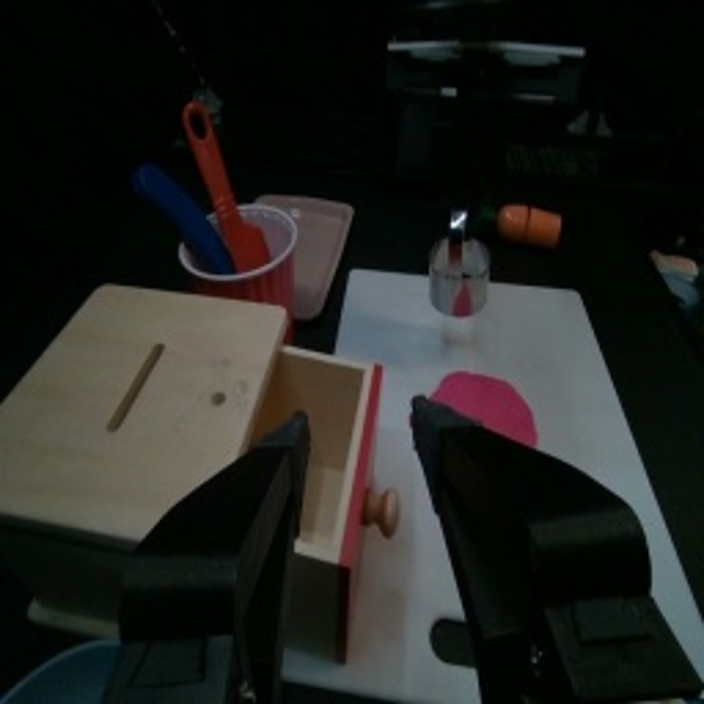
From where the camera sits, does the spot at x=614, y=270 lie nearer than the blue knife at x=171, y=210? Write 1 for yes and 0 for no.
0
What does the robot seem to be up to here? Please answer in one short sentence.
It seems to be handling items around a wooden box with an open drawer and a flat pink piece on a white board.
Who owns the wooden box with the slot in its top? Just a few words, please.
Can't tell from the photo.
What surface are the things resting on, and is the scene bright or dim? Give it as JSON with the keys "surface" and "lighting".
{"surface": "dark tabletop with a white board on it", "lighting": "dim"}
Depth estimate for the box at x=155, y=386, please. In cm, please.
The box at x=155, y=386 sits about 25.8 cm away.
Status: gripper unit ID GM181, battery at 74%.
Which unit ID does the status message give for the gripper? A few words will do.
Unit ID GM181
